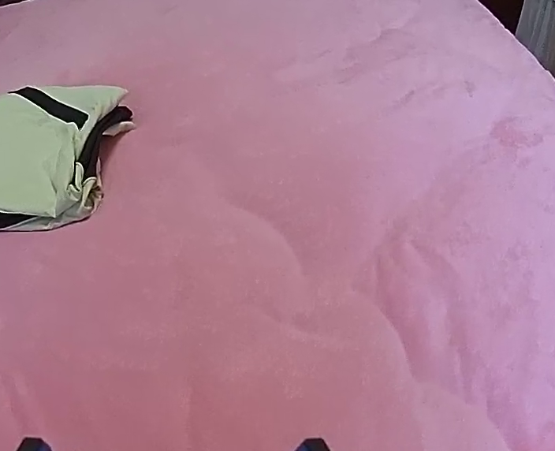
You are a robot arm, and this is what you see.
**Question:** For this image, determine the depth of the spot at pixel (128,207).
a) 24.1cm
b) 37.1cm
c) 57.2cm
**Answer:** c)

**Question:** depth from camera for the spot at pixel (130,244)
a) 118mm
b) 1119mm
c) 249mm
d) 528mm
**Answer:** d)

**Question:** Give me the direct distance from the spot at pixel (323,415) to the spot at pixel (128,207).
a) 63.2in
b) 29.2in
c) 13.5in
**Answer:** c)

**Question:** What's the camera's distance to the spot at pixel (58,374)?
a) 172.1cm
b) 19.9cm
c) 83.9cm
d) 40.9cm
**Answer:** d)

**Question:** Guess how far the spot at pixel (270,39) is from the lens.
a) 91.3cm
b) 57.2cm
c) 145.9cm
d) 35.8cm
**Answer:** a)

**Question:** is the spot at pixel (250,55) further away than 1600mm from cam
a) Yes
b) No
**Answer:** b)

